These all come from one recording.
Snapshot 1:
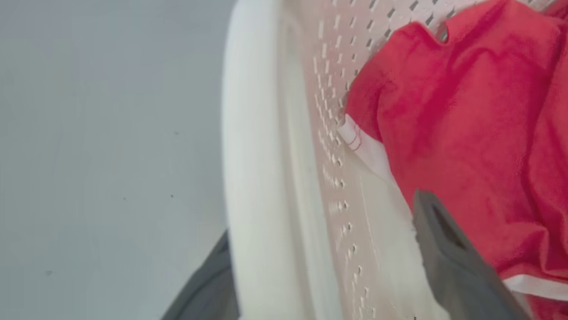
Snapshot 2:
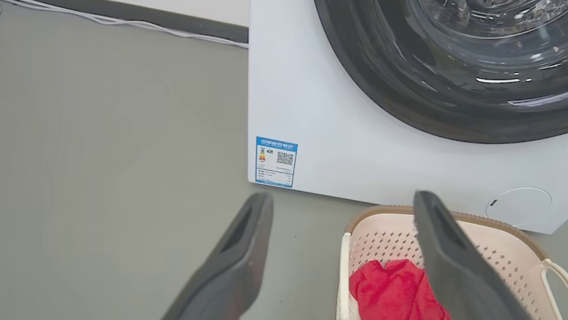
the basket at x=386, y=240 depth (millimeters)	524
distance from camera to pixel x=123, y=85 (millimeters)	879
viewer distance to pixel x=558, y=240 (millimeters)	617
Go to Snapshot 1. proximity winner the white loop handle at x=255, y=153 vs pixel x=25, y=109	white loop handle at x=255, y=153
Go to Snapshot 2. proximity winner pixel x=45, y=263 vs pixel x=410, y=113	pixel x=410, y=113
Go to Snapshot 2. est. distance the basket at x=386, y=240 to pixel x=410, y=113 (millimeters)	197
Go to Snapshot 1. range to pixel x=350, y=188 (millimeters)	193
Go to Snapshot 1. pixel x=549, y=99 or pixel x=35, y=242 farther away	pixel x=35, y=242
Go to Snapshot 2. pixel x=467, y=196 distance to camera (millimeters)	583
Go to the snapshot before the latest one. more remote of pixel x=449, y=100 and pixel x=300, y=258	pixel x=449, y=100
